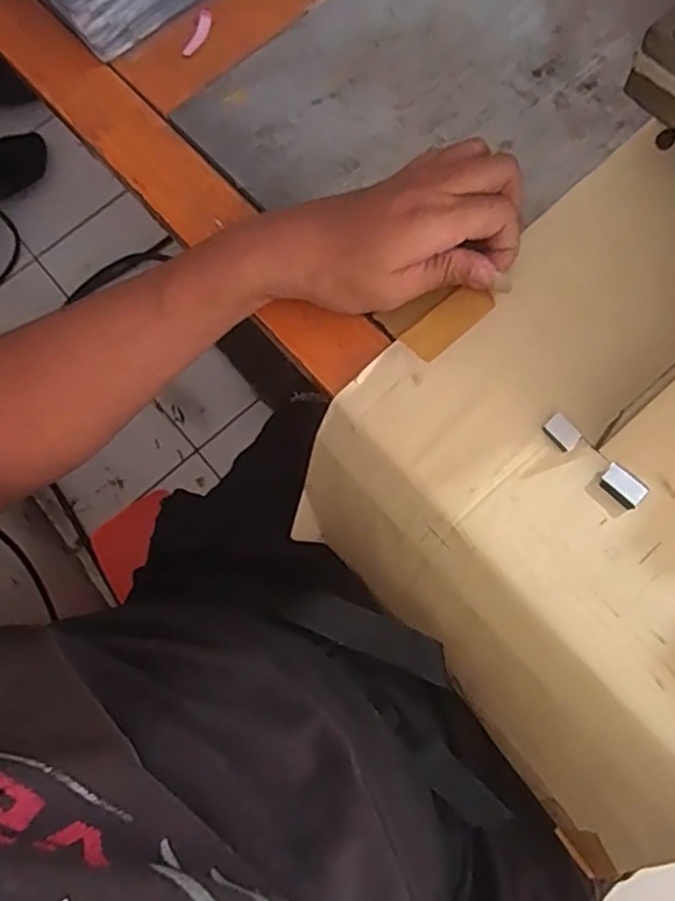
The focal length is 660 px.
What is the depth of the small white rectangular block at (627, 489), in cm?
34.9
